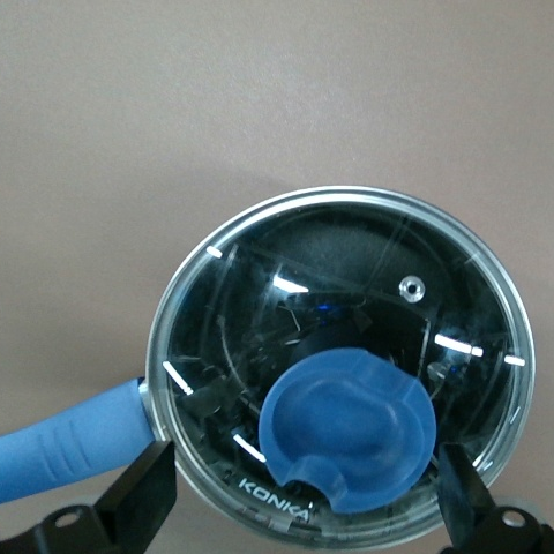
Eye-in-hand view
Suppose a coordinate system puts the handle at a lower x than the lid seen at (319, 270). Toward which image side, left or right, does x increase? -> Right
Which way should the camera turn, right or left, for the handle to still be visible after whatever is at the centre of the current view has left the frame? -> Left
